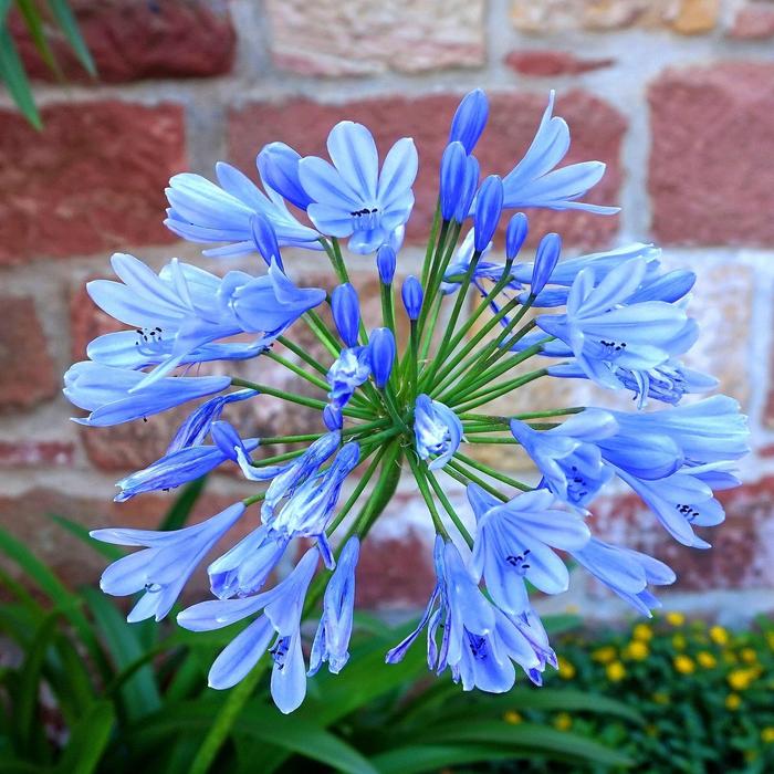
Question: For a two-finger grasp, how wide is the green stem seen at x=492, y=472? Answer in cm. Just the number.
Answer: 0.3

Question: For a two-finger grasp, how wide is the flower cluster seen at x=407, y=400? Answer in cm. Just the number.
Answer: 19.1

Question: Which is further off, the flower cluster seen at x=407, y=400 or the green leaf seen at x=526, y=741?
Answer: green leaf

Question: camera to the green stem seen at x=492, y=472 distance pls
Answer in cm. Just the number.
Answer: 34.3

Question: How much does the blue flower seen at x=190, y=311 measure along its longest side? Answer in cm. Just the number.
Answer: 6.2

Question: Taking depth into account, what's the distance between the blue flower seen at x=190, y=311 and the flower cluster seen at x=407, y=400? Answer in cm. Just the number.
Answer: 7.7

